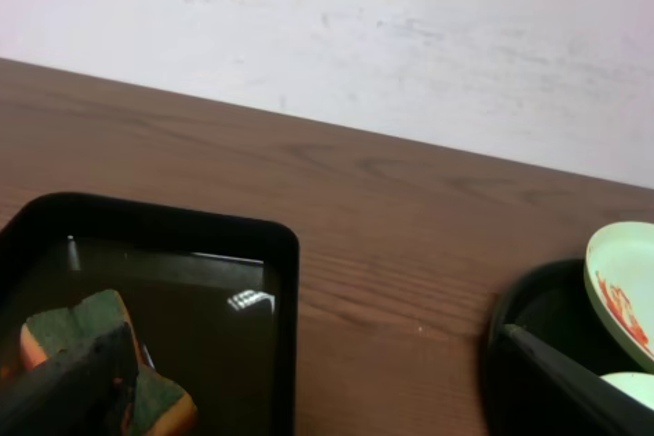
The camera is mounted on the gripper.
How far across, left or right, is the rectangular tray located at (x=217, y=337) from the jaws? 61 mm left
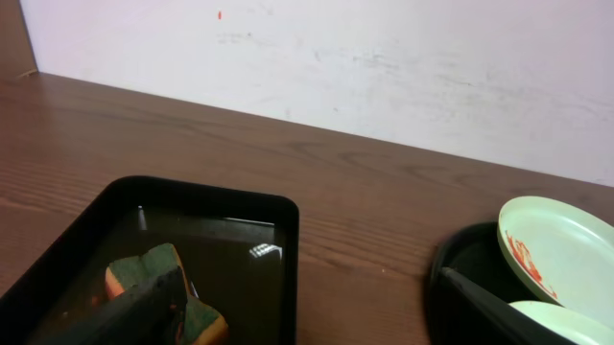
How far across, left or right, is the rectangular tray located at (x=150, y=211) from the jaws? 171 mm left
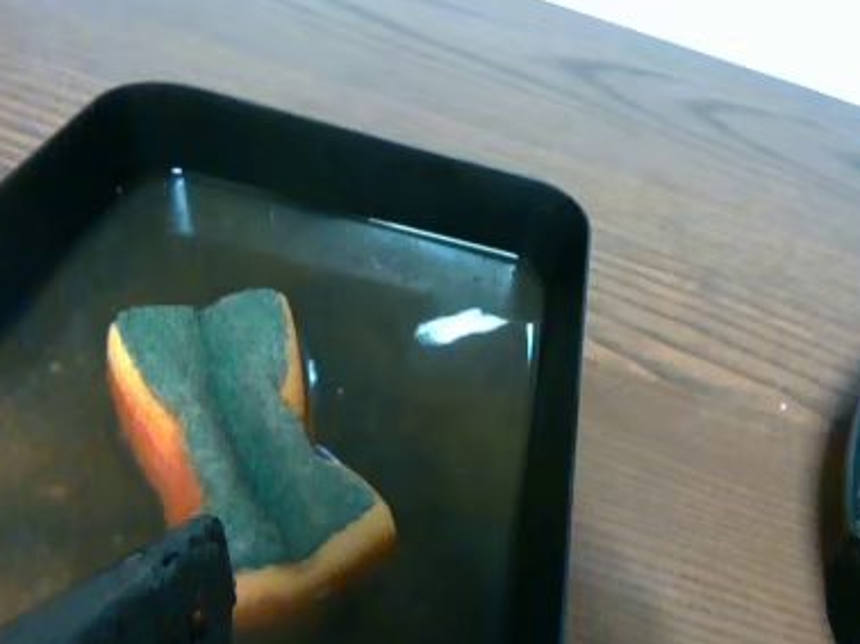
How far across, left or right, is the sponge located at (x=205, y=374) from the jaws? 92 mm left
